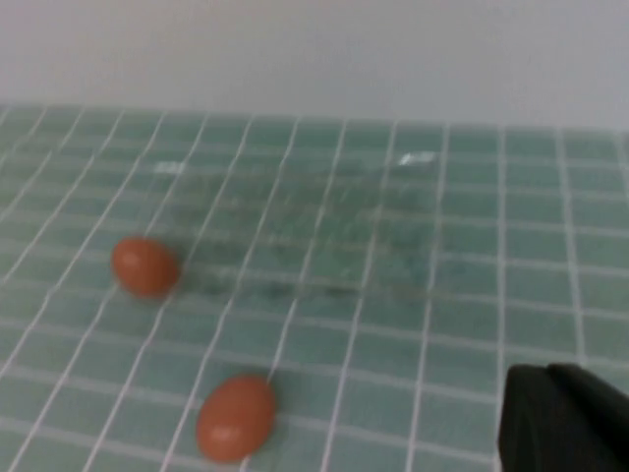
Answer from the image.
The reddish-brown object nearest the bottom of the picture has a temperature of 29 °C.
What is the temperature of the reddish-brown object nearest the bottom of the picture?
Its temperature is 29 °C.
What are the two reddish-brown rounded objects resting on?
a green surface with white grid lines
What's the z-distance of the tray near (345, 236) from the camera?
471 mm
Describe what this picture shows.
Two reddish-brown, egg-like objects and a see-through, roughly rectangular item lie on a green gridded surface, with a dark gripper part at the lower right.
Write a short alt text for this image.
Two brown egg-shaped objects near a clear container-like item on a green gridded surface.
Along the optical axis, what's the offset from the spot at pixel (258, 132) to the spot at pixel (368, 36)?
-81 mm
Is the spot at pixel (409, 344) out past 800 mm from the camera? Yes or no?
no
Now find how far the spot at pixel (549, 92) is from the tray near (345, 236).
209 mm
